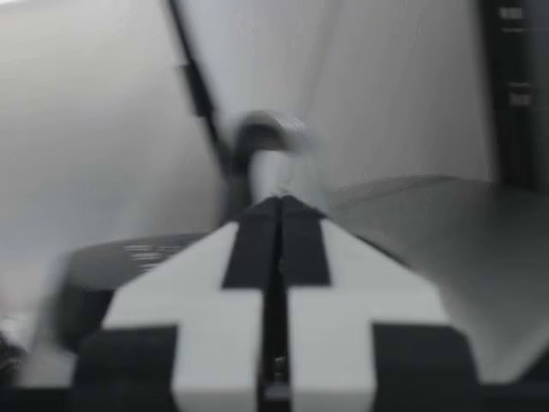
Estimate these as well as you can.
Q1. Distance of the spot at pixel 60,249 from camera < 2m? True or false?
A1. True

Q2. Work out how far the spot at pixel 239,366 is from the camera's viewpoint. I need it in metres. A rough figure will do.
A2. 0.06

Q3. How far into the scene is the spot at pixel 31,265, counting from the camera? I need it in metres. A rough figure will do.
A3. 0.95

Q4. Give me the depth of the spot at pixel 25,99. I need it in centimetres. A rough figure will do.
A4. 84

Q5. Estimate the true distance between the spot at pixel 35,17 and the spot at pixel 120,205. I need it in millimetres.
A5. 307

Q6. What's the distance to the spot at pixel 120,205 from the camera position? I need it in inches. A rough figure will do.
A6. 35

